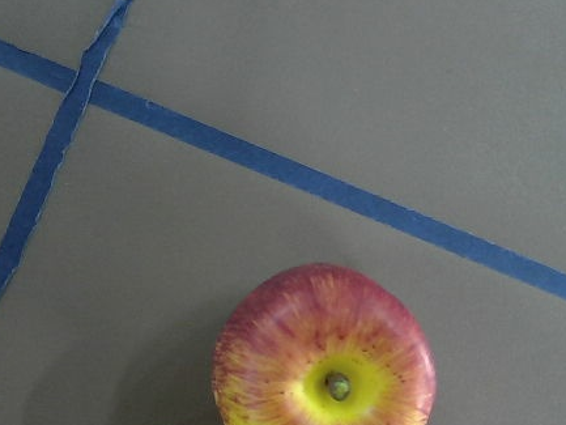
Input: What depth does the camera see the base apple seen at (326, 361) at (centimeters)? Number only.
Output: 19.6
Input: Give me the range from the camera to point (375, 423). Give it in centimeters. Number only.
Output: 19.8
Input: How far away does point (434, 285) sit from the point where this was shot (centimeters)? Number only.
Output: 24.5
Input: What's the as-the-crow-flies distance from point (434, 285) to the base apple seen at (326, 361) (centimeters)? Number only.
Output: 7.0
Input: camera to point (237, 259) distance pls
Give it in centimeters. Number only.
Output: 23.8
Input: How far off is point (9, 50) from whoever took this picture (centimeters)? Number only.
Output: 23.4
